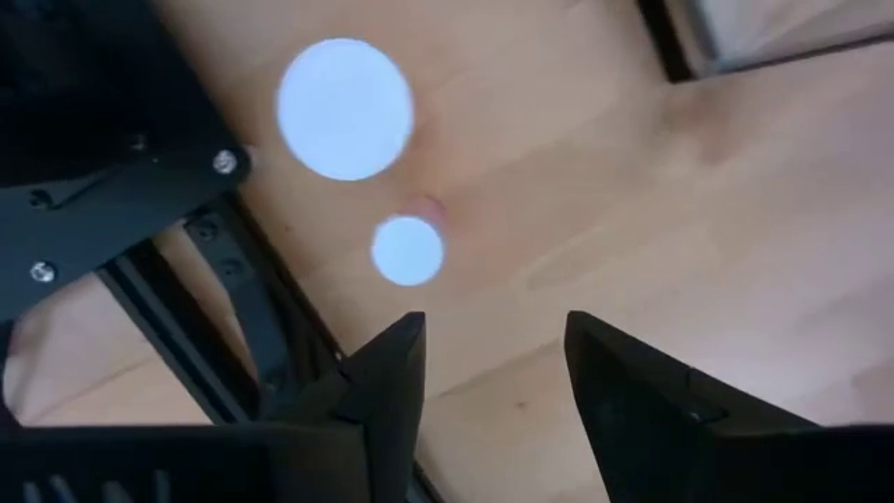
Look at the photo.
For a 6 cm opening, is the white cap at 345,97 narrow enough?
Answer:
Yep.
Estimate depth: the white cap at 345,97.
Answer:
0.145 m from the camera.
